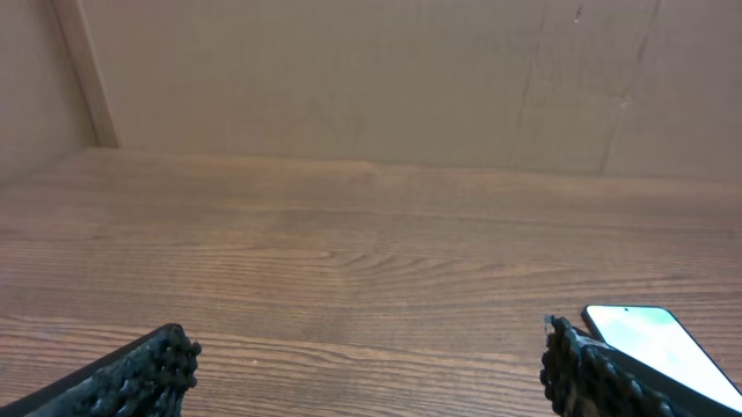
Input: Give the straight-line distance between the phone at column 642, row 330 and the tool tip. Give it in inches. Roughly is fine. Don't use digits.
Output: Thirteen inches.
